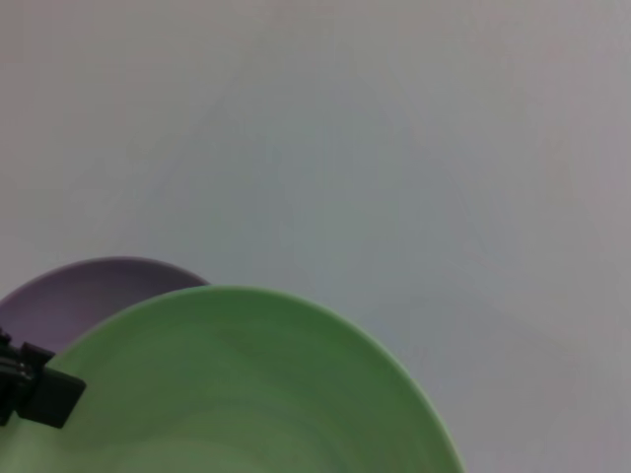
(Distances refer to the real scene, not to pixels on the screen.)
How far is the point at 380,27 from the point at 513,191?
0.234 m

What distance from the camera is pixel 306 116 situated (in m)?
0.634

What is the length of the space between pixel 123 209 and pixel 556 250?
1.403ft

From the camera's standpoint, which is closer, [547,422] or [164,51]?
[547,422]

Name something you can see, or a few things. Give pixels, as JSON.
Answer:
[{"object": "mint plate", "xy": [237, 384]}, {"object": "lavender plate", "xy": [84, 301]}]

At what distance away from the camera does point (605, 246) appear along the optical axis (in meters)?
0.556

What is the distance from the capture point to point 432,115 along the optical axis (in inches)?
24.35

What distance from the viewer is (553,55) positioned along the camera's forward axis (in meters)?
0.621

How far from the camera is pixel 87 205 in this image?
0.617m

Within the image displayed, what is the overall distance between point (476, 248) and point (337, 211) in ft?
0.458

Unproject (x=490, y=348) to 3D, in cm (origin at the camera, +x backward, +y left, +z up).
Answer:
(-54.2, -15.2, -10.0)

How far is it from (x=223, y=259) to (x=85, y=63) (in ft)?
0.917

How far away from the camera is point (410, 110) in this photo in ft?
2.044

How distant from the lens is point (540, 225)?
571 mm

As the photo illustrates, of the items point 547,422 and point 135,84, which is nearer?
point 547,422

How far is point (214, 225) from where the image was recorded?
0.605 metres

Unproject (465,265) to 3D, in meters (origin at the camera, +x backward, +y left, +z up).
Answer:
(-0.568, -0.136, -0.026)
